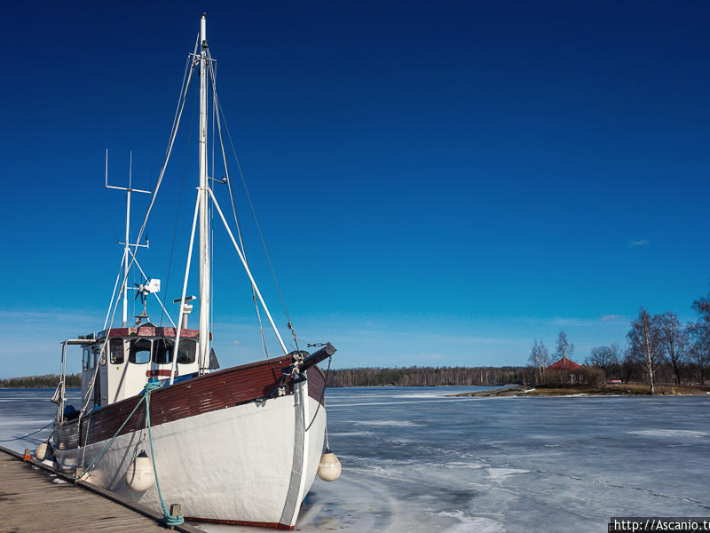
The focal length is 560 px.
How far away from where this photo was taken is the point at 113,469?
10.2 m

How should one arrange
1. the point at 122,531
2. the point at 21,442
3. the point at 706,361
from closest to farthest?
the point at 122,531 → the point at 21,442 → the point at 706,361

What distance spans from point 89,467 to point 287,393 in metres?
4.75

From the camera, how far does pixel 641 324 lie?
6021cm

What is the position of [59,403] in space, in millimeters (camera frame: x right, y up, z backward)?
(-7321, -3405, -13989)

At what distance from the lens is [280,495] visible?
860cm

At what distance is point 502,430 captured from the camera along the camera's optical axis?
75.9 feet

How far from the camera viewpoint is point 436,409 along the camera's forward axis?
38912 mm

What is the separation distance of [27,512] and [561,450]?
13.9m

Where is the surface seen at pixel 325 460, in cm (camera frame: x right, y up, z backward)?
(-51, -335, -963)

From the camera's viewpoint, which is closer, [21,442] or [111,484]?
[111,484]

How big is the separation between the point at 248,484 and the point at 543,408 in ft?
113

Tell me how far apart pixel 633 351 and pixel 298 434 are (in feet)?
210

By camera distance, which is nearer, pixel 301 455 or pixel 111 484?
pixel 301 455

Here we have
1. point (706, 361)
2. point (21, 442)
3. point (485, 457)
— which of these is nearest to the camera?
point (485, 457)

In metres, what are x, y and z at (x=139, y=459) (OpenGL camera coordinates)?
(-3.40, -3.05, -8.88)

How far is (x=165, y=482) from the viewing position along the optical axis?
8.96m

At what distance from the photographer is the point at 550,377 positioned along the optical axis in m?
72.0

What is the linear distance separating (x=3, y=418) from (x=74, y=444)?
94.3ft

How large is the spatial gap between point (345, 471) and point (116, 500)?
6231mm

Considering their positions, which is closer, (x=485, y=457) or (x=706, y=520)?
(x=706, y=520)

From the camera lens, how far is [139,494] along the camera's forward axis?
9.38m

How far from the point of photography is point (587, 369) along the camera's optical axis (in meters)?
65.5
